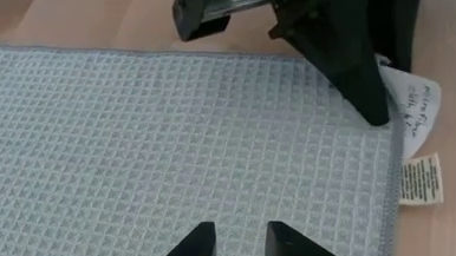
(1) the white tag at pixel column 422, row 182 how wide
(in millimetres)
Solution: Probably around 19 mm.
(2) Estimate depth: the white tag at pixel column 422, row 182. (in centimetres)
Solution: I'd estimate 19.2 cm.
